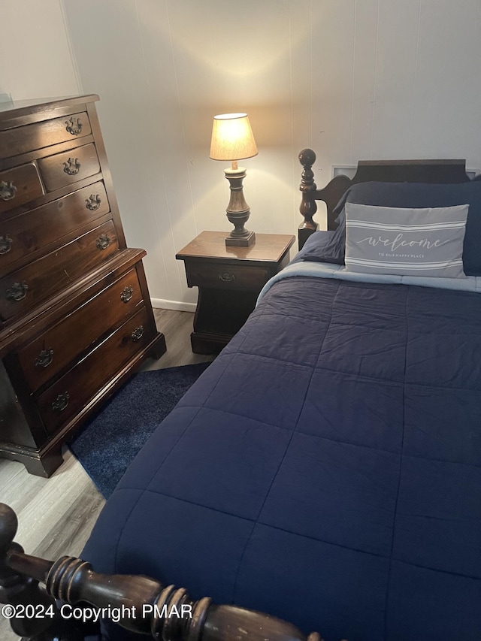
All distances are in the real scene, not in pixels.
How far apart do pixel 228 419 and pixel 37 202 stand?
123cm

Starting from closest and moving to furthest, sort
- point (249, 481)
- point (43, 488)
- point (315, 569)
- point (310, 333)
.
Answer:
point (315, 569) → point (249, 481) → point (310, 333) → point (43, 488)

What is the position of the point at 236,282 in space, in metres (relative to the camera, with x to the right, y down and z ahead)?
(-0.02, -0.20, 2.41)

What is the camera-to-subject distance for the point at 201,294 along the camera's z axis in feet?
8.46

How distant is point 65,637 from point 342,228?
1.72 meters

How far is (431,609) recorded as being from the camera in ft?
2.52

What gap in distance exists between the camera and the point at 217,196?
2.66 m

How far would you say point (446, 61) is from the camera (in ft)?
6.44

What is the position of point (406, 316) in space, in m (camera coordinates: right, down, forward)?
(0.57, -0.01, 1.59)

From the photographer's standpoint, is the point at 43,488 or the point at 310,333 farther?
the point at 43,488

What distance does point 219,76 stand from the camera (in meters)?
2.36

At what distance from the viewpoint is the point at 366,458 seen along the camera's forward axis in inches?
41.2

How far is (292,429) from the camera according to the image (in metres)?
1.15

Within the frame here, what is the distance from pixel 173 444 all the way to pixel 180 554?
0.29m

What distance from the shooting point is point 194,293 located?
9.96 ft

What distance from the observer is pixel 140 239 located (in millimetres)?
3002

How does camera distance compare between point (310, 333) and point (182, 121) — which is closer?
point (310, 333)

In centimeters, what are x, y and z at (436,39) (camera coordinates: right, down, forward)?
(82, -117, 194)

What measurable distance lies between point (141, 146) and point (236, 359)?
178cm

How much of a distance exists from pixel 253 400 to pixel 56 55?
7.84 feet

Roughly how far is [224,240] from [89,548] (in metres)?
1.83

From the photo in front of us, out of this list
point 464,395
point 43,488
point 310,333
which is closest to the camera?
point 464,395

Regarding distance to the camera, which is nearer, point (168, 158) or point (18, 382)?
point (18, 382)
